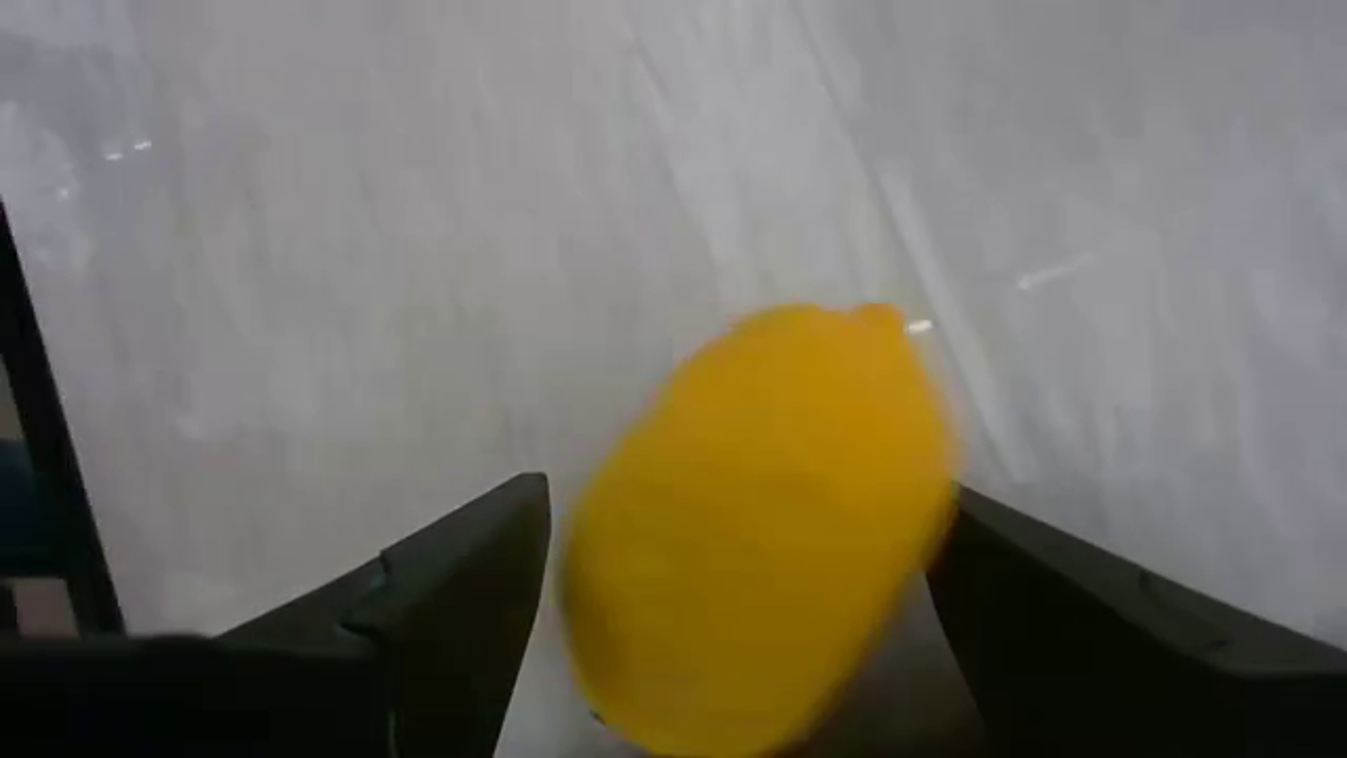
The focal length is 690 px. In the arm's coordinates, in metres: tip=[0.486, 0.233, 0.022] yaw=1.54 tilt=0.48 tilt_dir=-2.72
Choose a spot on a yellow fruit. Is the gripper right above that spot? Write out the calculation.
Yellow fruit: at (760, 525)
Where the gripper would land: (740, 500)
Error right in the picture ~ 0.005 m
Error up in the picture ~ -0.001 m
Picture right, in the arm's axes = (cos(yaw), sin(yaw)) = (cos(1.54), sin(1.54)) = (0.031, 1.000)
Picture up, in the arm's axes = (-sin(yaw), cos(yaw)) = (-1.000, 0.031)
Move = error right * picture right + error up * picture up = 0.005 * (0.031, 1.000) + (-0.001) * (-1.000, 0.031) = (0.001, 0.005) m
Goal = tip + move = (0.486, 0.233) + (0.001, 0.005) = (0.487, 0.238) m
Length of the move = sqrt(0.001**2 + 0.005**2) = 0.005 m
Lined up (within 0.02 m)? 0.005 < 0.02, so yes
